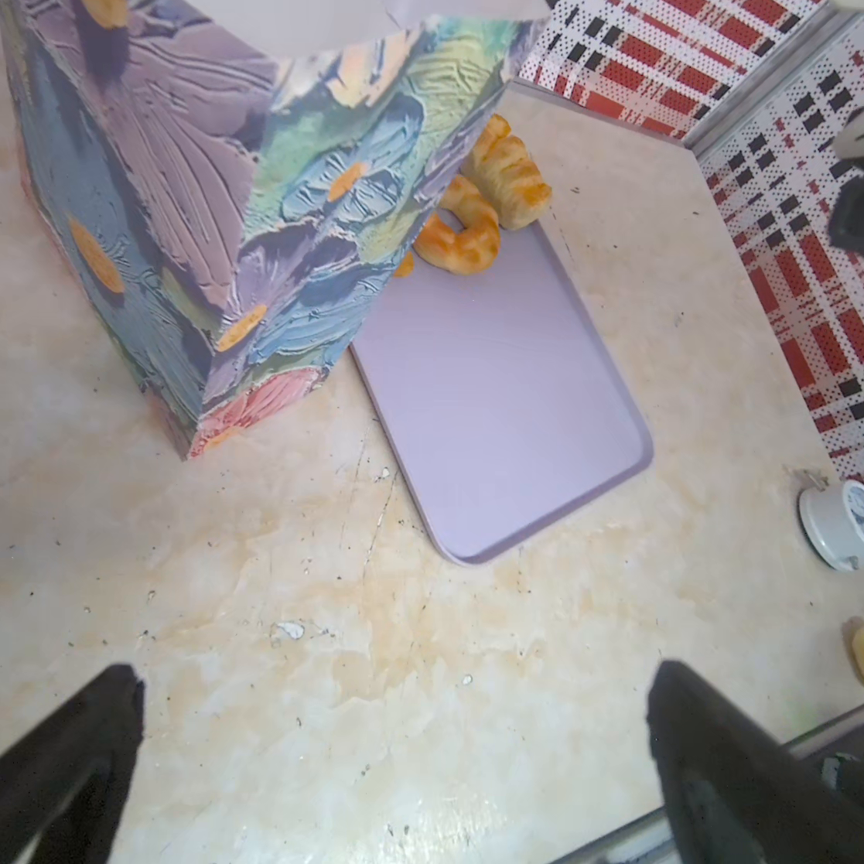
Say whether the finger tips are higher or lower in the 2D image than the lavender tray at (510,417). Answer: In the 2D image, the finger tips appear lower than the lavender tray at (510,417).
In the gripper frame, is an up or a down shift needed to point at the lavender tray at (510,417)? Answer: You'd move down.
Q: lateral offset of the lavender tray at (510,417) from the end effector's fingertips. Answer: Roughly 10.4 centimetres to the right.
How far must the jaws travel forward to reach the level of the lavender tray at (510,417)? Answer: 33.3 centimetres in the pointing direction.
